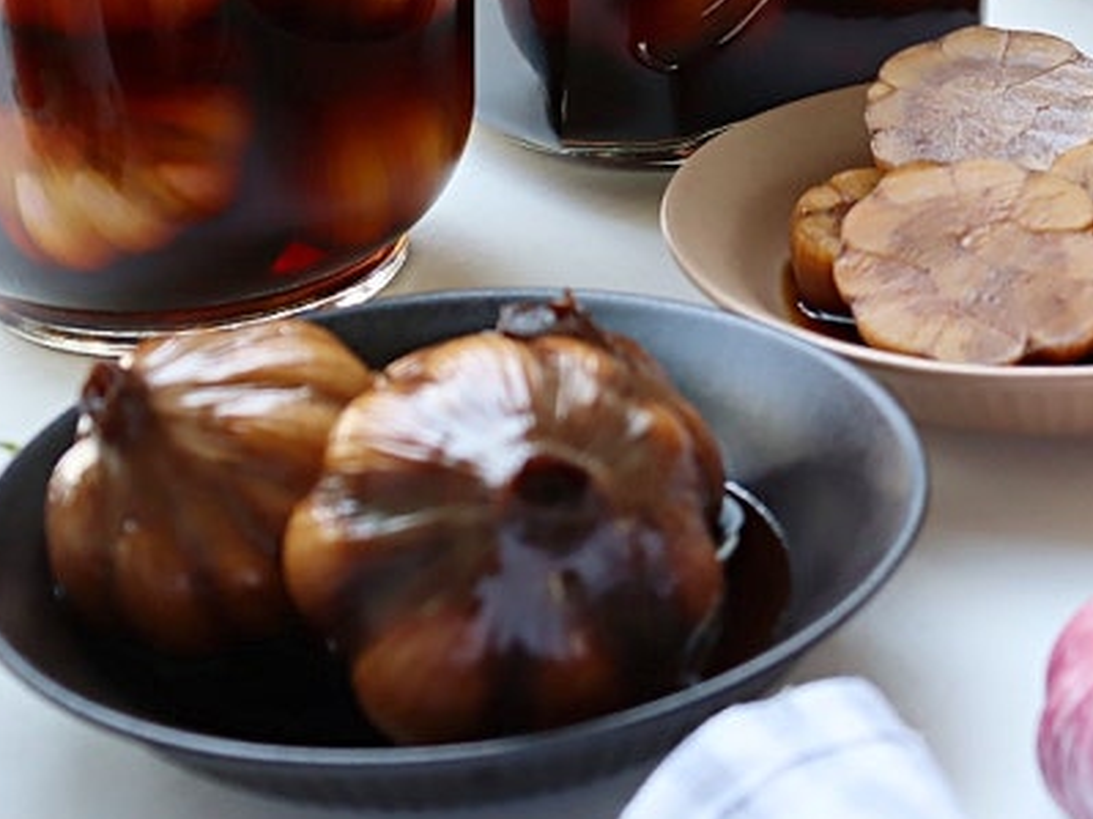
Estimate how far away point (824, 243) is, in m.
0.700
